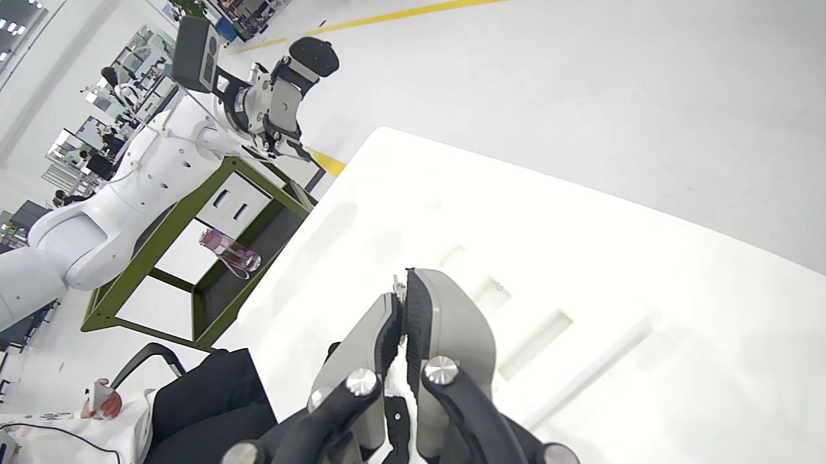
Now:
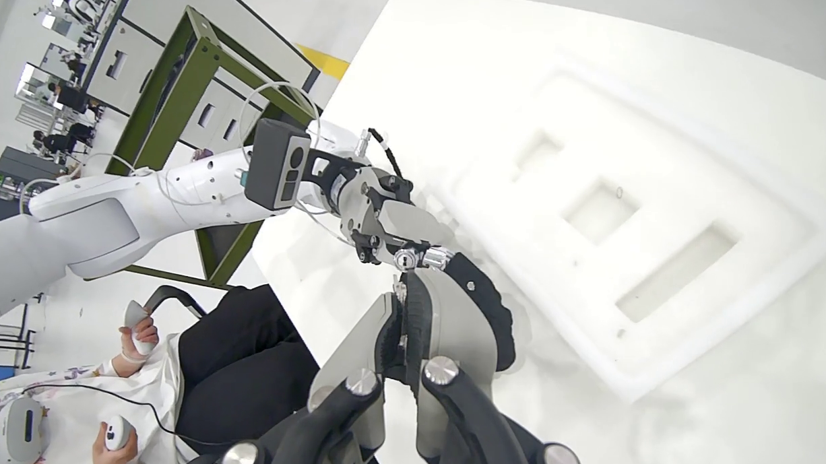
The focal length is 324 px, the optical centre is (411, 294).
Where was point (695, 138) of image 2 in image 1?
[551, 250]
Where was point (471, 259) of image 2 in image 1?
hidden
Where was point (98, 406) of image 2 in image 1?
[67, 450]
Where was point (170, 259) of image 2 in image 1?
[163, 320]
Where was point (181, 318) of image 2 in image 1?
[162, 375]
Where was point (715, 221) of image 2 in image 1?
[559, 308]
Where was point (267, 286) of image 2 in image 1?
[246, 350]
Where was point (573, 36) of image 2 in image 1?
[486, 175]
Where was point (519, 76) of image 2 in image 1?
[449, 199]
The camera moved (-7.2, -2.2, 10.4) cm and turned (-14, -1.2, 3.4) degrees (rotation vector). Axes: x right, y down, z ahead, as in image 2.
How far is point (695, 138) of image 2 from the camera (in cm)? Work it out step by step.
Same point in image 1: (551, 250)
Lens distortion: too large to triangulate
Estimated depth ~ 25.5 cm
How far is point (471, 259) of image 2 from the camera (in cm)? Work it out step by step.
Same point in image 1: hidden, so can't triangulate
Estimated depth ~ 40.0 cm
